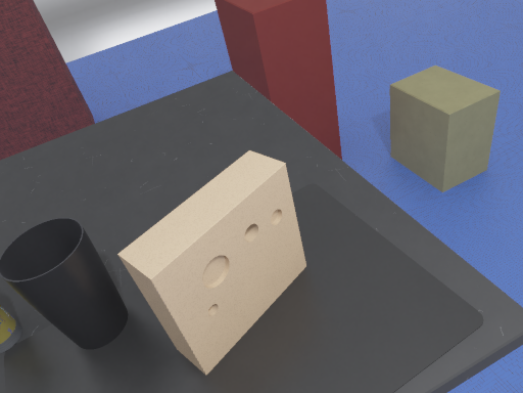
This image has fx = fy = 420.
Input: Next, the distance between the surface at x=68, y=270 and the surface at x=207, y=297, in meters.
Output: 0.147
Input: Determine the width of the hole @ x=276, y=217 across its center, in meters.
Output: 0.019
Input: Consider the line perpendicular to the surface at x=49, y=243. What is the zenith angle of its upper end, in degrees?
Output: 87
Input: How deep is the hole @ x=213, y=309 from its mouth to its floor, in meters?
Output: 0.008
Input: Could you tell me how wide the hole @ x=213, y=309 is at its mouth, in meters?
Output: 0.013
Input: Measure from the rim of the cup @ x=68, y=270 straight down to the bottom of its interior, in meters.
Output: 0.142
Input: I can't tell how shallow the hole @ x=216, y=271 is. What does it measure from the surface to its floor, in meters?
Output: 0.006
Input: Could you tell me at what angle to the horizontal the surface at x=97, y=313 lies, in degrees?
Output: 85
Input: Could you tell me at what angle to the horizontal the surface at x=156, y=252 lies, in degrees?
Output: 0
